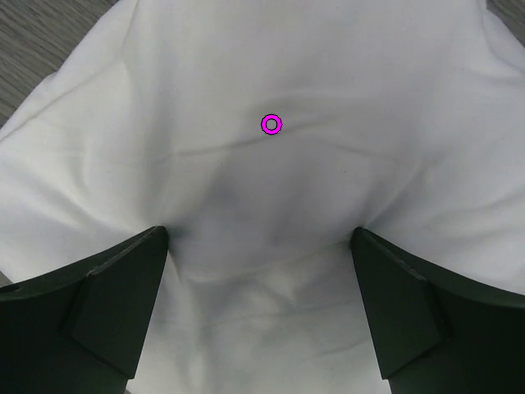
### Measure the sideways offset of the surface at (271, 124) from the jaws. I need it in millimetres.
Right 6 mm.

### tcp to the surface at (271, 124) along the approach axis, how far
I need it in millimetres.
22 mm.

